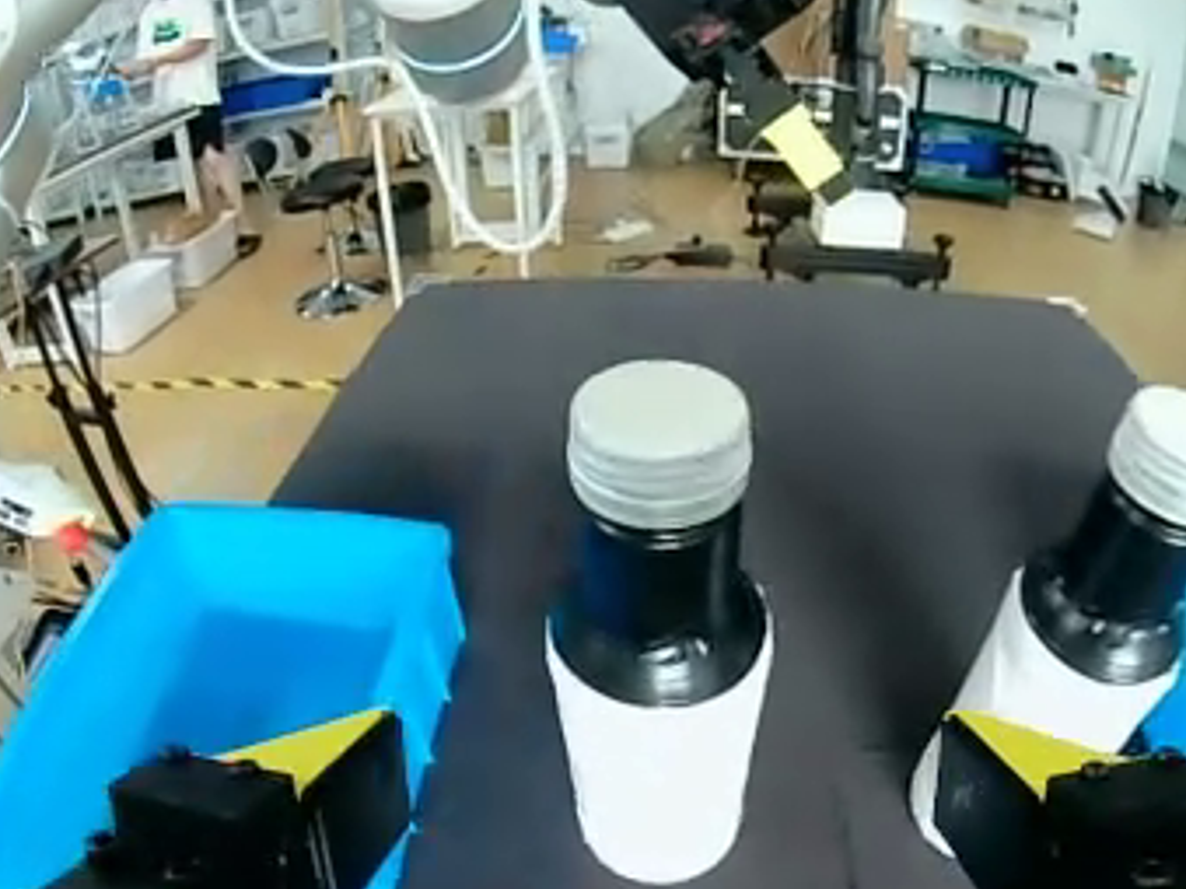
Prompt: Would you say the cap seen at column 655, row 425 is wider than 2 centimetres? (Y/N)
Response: Y

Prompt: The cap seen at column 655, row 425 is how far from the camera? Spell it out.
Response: fifteen centimetres

